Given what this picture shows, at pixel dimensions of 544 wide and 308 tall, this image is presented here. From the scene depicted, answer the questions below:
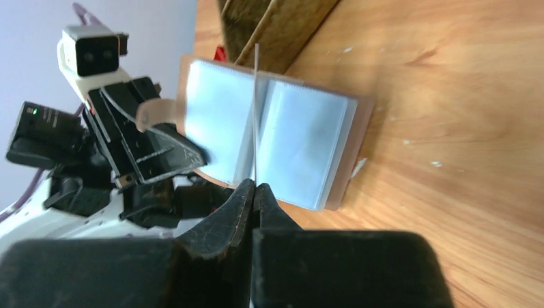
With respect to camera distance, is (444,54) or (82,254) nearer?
(82,254)

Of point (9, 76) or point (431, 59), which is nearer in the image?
point (431, 59)

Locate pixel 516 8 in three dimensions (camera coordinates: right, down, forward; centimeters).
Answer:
(12.9, -7.7, 15.4)

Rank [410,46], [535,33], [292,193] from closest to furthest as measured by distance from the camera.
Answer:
1. [535,33]
2. [410,46]
3. [292,193]

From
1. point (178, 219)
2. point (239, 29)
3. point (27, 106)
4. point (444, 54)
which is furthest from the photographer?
point (178, 219)

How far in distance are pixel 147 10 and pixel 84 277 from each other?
2.516 ft

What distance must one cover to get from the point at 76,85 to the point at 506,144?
331 millimetres

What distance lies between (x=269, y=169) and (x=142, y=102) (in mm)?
147

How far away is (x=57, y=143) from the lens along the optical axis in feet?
0.991

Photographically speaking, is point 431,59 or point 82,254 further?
point 431,59

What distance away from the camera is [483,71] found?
6.59 inches

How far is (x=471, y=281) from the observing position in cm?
17.3

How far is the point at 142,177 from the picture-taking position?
279 mm

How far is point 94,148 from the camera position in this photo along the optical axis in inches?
12.80

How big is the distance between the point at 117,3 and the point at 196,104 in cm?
56.9

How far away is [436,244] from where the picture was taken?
0.191 metres

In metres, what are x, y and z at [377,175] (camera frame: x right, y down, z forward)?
(0.083, 0.017, 0.232)

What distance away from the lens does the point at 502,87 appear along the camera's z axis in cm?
16.0

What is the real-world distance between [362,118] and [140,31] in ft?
2.089

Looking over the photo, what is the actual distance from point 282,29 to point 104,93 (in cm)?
17.7

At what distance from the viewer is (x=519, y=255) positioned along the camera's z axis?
154 mm

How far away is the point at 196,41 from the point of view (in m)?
0.663

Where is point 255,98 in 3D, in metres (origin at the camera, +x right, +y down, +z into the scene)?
(-0.012, -0.042, 0.220)
